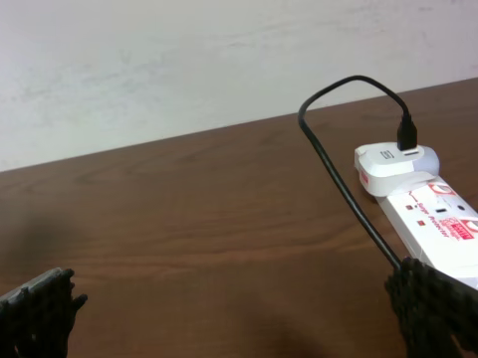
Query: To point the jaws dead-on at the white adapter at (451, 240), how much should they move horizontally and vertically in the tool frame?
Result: Right by 18.3 cm, then down by 8.2 cm
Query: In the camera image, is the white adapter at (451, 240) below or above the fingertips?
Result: Above
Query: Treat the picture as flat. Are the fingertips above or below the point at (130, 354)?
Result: Above
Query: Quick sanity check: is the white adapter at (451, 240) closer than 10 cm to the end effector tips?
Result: No
